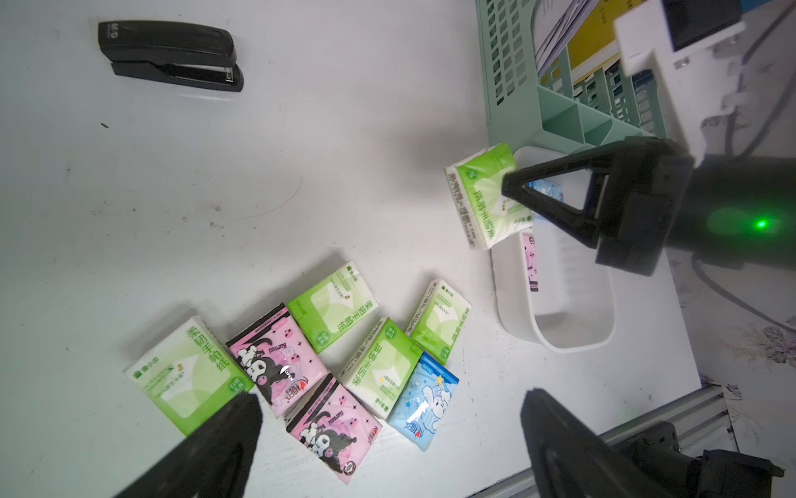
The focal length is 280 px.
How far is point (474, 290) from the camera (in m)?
0.369
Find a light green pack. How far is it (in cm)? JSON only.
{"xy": [186, 374], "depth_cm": 21.3}
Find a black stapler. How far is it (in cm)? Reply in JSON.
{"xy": [158, 50], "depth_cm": 24.2}
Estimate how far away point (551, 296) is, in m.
0.419
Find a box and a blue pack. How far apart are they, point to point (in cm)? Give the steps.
Box: at (374, 376), depth: about 26.7 cm
Blue pack: at (421, 405), depth: about 28.0 cm
Offset in the image plane: about 5.7 cm
Depth offset = 28.0 - 26.7 = 1.3 cm
Straight-line distance = sqrt(offset in the image plane^2 + depth offset^2) = sqrt(5.7^2 + 1.3^2) = 5.8 cm
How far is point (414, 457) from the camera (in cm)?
29.6
